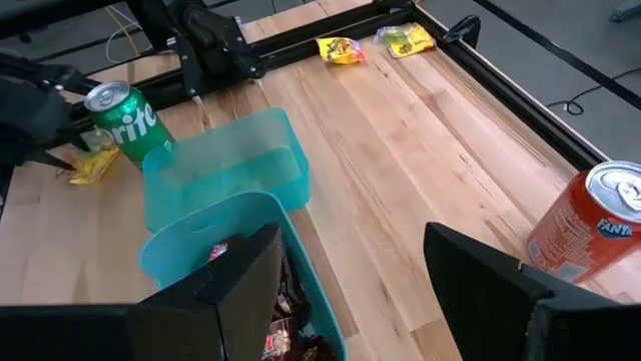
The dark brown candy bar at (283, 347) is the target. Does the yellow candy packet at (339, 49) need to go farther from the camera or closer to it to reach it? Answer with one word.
closer
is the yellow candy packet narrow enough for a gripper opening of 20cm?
yes
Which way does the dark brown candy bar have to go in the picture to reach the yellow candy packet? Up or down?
up
